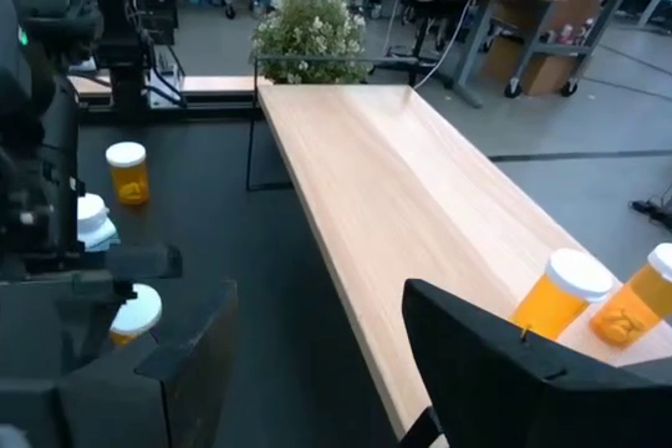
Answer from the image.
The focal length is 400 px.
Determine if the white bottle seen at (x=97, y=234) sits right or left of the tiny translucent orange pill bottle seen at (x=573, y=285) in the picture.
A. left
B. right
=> A
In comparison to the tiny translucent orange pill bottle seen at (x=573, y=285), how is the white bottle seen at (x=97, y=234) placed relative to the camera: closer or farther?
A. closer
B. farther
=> B
